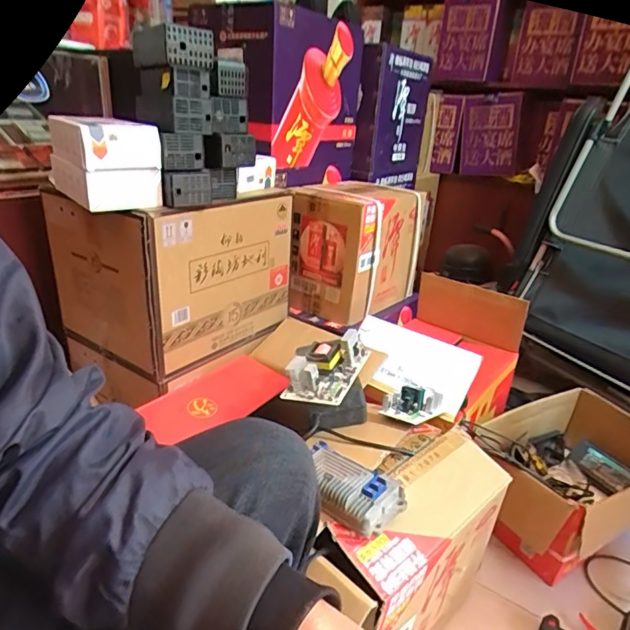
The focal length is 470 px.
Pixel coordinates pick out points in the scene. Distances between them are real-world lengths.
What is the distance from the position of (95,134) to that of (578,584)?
1.14 metres

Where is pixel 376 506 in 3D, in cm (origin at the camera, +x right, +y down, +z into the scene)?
(7.7, 24.1, 59.7)

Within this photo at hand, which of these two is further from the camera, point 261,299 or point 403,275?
point 403,275

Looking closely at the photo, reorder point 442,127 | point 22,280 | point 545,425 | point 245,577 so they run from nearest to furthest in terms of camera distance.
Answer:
point 245,577
point 22,280
point 545,425
point 442,127

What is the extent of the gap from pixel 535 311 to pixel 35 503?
132.2 cm

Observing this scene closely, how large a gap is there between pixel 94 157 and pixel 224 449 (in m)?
0.52

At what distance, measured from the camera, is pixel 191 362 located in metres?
0.92

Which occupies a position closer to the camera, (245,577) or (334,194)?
(245,577)

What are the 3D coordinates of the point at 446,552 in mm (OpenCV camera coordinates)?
(175, 318, 635)

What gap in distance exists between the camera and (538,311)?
1.34 meters

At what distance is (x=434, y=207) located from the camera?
1.73 metres

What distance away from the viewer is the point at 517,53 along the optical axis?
1.33m

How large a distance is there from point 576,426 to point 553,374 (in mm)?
294

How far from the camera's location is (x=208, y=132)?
0.79 meters

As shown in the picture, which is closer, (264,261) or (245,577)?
(245,577)

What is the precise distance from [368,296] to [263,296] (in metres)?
0.24

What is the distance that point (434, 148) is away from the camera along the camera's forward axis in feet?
5.42

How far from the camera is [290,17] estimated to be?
2.983 feet

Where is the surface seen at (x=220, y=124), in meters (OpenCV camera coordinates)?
(-0.166, -0.334, 0.833)

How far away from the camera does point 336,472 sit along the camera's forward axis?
0.64m

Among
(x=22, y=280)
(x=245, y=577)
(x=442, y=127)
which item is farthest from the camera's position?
(x=442, y=127)

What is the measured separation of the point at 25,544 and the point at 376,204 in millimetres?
867

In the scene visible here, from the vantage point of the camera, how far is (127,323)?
88.0cm
